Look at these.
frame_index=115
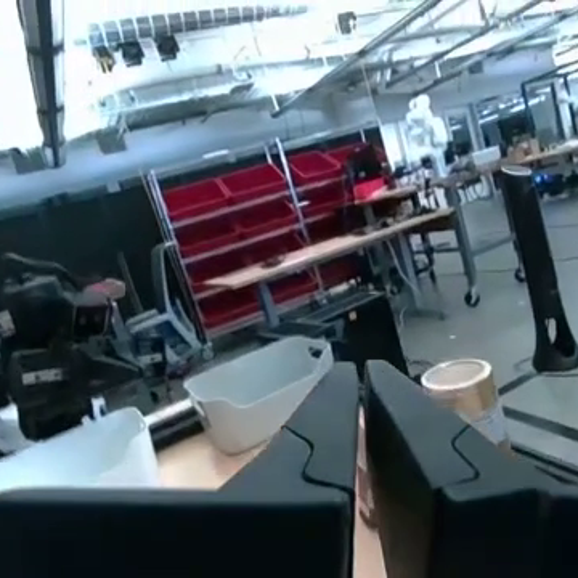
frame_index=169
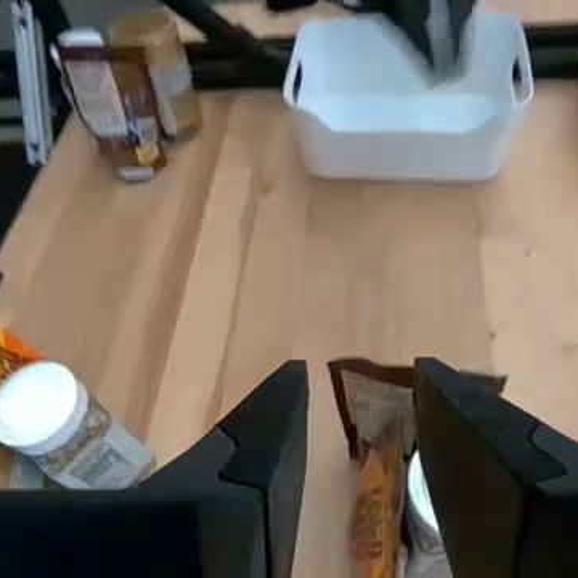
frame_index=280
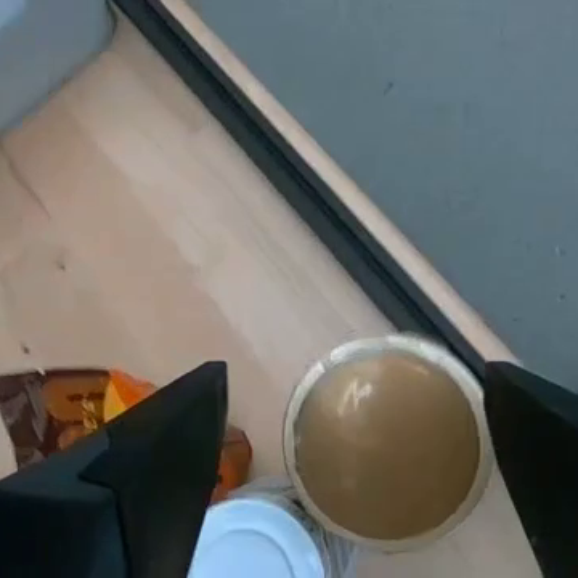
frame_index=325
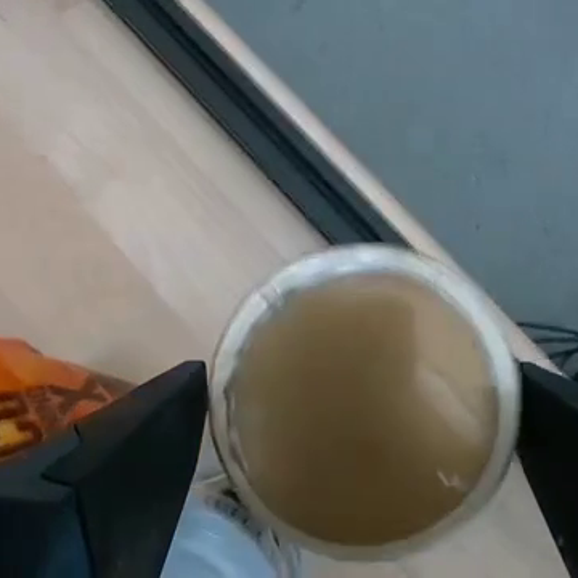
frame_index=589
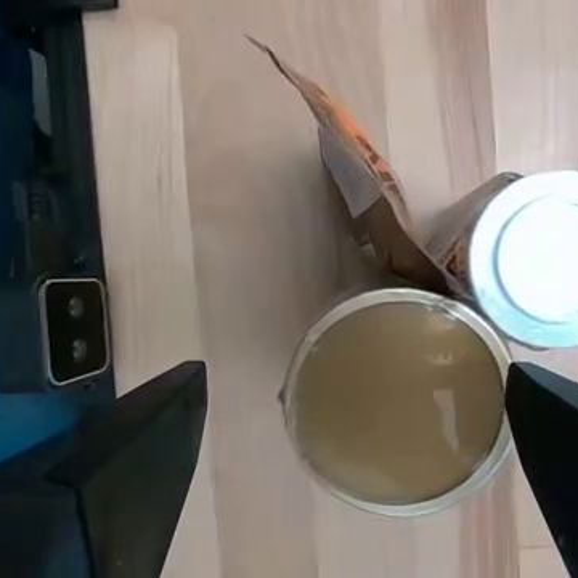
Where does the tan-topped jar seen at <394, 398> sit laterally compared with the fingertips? 0.011 meters to the right
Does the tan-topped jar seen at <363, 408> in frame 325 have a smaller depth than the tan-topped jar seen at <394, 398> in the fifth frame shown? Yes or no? yes
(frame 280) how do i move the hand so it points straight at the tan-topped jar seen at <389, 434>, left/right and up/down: 0.012 meters to the right, then 0.031 meters down
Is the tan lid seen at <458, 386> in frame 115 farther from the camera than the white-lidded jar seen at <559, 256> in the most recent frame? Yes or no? yes
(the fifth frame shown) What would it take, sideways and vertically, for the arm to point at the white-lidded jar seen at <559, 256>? 0.051 meters to the right, then 0.019 meters up
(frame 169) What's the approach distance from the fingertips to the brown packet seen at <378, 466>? ~0.097 meters
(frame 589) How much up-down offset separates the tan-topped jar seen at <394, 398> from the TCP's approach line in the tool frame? 0.014 meters down
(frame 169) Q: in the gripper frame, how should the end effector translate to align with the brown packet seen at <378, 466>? 0.021 meters to the right, then 0.101 meters down
